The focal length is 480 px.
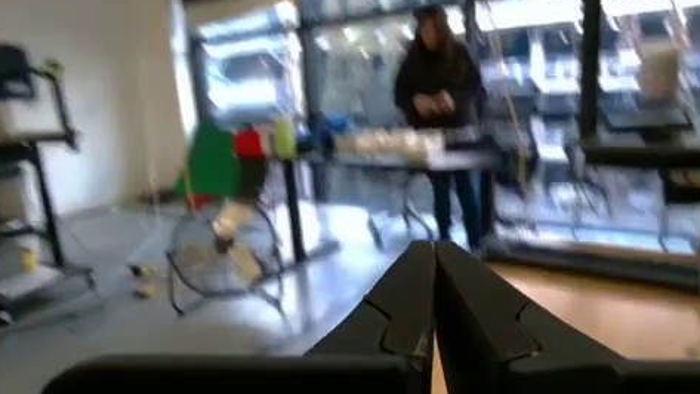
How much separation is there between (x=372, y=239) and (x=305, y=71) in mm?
1718

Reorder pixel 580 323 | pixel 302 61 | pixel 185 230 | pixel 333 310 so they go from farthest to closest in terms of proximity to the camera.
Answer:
pixel 302 61, pixel 185 230, pixel 333 310, pixel 580 323

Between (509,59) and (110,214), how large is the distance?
4133mm

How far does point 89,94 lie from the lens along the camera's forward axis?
458.3 cm

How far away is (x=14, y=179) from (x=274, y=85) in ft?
7.279

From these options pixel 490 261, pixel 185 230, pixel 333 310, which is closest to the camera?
pixel 490 261

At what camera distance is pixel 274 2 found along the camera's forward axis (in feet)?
14.542

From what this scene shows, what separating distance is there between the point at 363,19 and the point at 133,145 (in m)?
2.646

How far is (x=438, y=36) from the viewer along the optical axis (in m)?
2.763

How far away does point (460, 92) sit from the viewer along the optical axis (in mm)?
2830

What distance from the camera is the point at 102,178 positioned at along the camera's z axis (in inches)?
188.29

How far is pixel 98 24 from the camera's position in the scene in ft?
14.921

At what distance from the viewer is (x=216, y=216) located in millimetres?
3064

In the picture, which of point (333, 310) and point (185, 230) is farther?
point (185, 230)

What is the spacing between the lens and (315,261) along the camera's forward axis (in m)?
3.413

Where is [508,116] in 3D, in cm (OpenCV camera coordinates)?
(117.9, -60.0, 345.4)

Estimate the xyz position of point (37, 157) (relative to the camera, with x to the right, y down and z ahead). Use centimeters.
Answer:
(-217.6, -27.8, 350.0)

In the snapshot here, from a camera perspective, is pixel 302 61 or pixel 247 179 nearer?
pixel 247 179

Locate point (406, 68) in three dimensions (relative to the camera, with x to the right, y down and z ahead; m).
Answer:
(0.354, -0.800, 2.945)

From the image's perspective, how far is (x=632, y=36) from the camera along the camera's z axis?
271.1cm

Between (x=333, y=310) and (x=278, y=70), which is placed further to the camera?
(x=278, y=70)

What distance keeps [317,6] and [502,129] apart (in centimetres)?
216.2

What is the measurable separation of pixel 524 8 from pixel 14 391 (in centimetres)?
360.8
